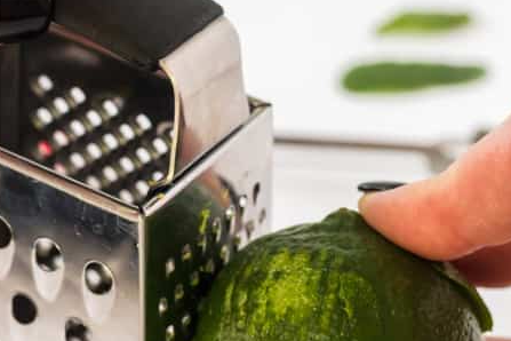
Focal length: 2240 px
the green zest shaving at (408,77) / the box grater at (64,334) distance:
224 millimetres
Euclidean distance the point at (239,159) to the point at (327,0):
243 millimetres
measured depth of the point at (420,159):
570 millimetres
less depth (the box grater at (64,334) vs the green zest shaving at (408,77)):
The box grater
